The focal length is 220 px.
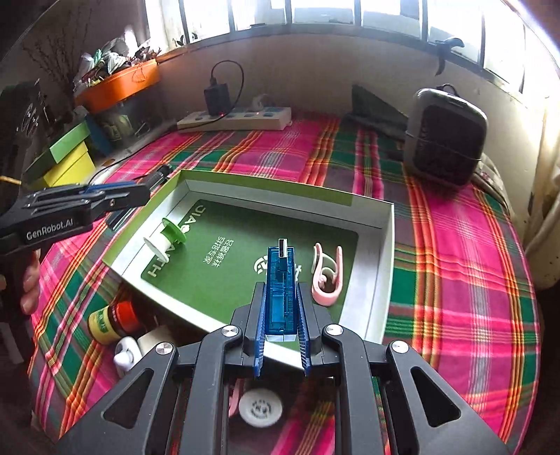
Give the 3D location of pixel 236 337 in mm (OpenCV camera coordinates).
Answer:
(-16, 39, 74)

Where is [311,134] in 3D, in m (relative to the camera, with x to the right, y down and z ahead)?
(0.059, -0.179, 0.351)

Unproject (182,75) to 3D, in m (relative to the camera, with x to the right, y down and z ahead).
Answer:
(-0.259, -0.428, 0.417)

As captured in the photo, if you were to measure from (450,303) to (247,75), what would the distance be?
54.5cm

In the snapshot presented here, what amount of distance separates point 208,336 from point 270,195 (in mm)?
166

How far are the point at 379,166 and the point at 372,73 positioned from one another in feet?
0.733

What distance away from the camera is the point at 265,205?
0.227 m

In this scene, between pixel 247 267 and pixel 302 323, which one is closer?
pixel 302 323

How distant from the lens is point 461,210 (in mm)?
213

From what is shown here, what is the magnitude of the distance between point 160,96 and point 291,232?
0.607m

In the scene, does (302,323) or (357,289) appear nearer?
(302,323)

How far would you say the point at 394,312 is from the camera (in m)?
0.147

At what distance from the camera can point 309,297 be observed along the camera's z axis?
0.329 ft

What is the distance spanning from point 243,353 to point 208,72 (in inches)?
22.88

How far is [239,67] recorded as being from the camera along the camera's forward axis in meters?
0.379

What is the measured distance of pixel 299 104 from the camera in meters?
0.415

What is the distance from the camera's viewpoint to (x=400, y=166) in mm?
277

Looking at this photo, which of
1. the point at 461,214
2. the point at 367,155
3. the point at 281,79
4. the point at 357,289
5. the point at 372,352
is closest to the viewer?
the point at 372,352

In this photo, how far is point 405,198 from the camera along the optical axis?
0.230 meters

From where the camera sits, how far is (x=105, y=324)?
121 mm

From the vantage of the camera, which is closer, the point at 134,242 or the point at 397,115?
the point at 134,242

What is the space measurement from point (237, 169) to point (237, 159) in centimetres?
2.5

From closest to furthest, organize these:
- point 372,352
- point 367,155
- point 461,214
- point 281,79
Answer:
point 372,352 < point 461,214 < point 367,155 < point 281,79
